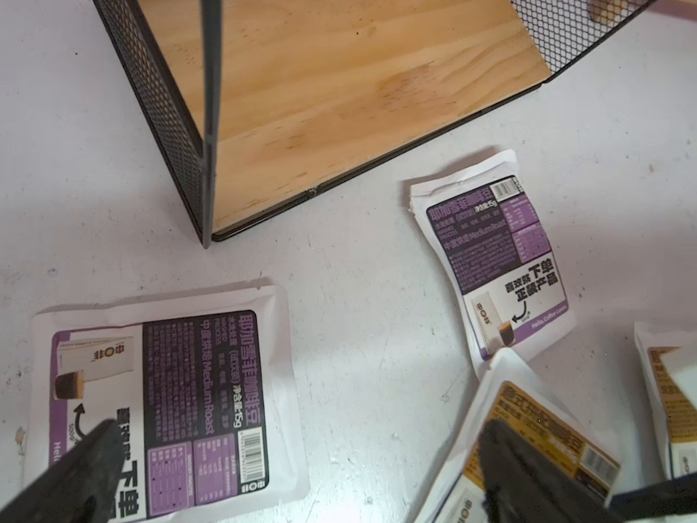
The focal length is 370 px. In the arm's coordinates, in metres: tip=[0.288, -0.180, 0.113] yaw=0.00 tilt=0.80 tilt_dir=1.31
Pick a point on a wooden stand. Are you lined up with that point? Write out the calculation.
Wooden stand: pixel (368, 51)
Where the gripper would land, going straight down: (248, 400)
Gap right in the image ≈ 0.071 m
Gap up in the image ≈ 0.201 m
Image right, in the arm's axes = (cos(yaw), sin(yaw)) = (cos(0.00), sin(0.00)) = (1.000, 0.000)
Image up, in the arm's axes = (-sin(yaw), cos(yaw)) = (0.000, 1.000)
Move = gap right · image right + gap up · image up = 0.071 · (1.000, 0.000) + 0.201 · (0.000, 1.000) = (0.071, 0.201) m
New position = tip + move = (0.288, -0.180) + (0.071, 0.201) = (0.359, 0.021) m
Length of the move = √(0.071² + 0.201²) = 0.213 m
Lined up (within 0.02 m)? 0.213 ≥ 0.02, so no
